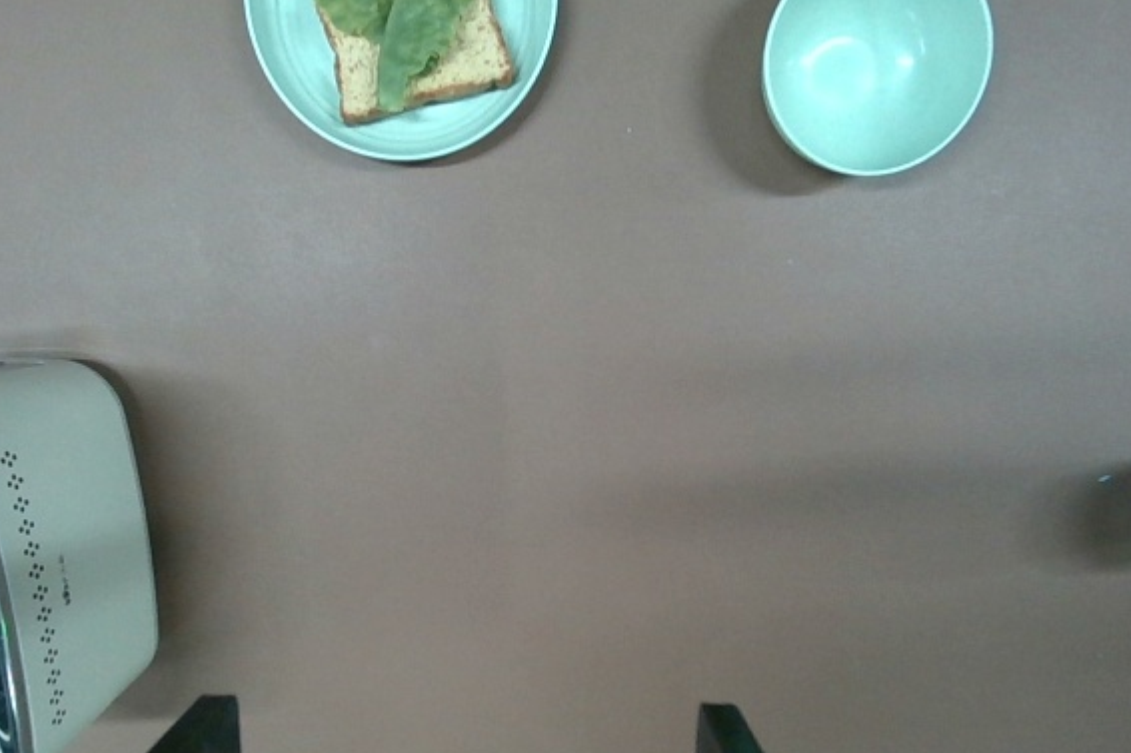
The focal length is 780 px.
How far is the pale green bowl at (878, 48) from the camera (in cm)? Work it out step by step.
Physical size ~ 13.2 cm
Edge pixels: (764, 69), (990, 69)
Size in the image = 990 - 764 = 226 px
Depth = focal length * physical size / size in the image = 780 * 13.2 / 226 = 45.6 cm
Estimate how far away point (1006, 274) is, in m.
0.53
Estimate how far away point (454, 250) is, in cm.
53.9
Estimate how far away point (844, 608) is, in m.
0.59
